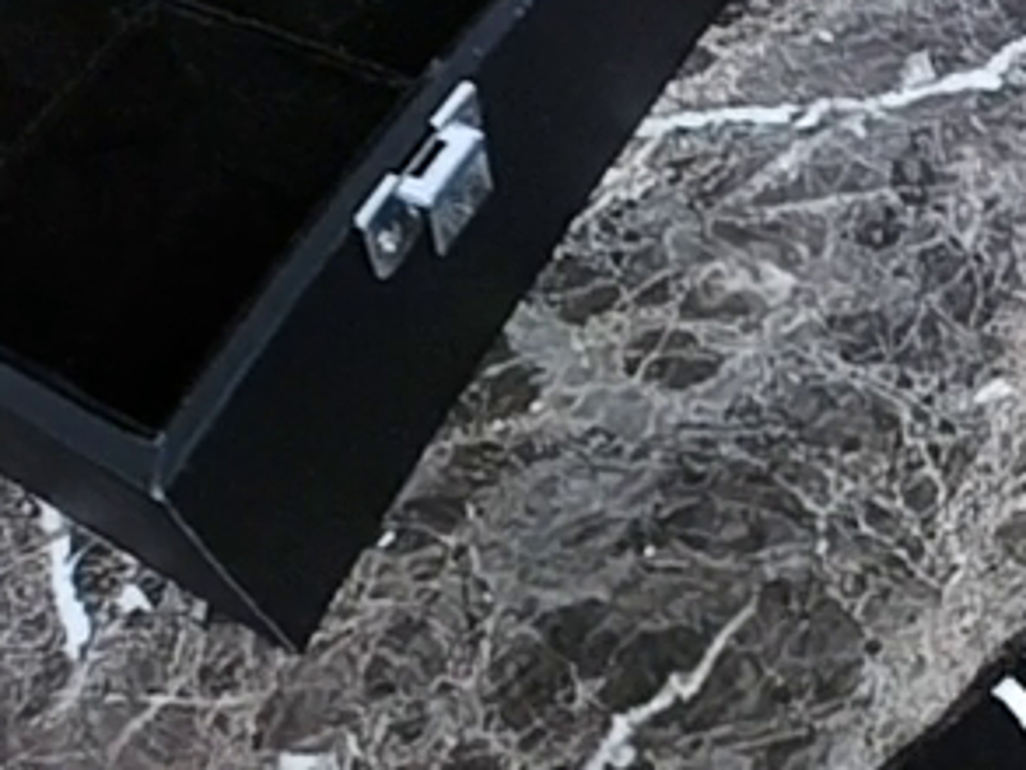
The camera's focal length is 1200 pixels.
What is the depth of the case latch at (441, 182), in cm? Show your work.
Real size ≈ 2.6 cm
Endpoints: (374, 266), (484, 130)
Size in the image = √((484 − 374)² + (266 − 130)²) = 175 px
Distance = focal length × real size ÷ size in the image = 1200 × 2.6 ÷ 175 = 17.8 cm
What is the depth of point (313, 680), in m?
0.214
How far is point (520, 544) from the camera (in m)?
0.227
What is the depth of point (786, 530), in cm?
23.1
